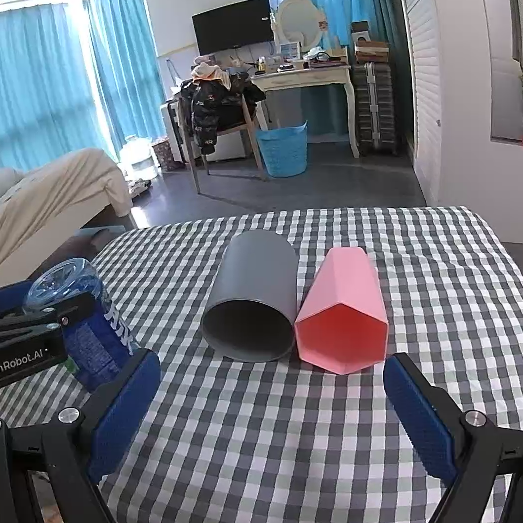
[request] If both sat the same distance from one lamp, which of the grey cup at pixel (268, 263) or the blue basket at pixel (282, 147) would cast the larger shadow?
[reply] The blue basket.
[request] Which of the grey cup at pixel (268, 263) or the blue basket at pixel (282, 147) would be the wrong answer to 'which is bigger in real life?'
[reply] The grey cup.
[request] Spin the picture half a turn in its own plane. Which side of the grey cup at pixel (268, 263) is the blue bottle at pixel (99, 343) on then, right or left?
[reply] Right.
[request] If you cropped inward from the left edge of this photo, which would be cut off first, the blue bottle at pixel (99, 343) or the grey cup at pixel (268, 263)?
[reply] The blue bottle.
